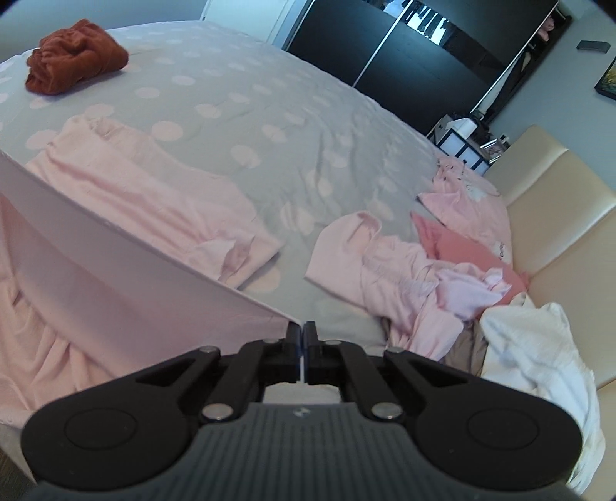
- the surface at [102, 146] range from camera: 36.4 cm
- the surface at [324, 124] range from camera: 84.1 cm
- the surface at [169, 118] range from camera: 53.1 cm
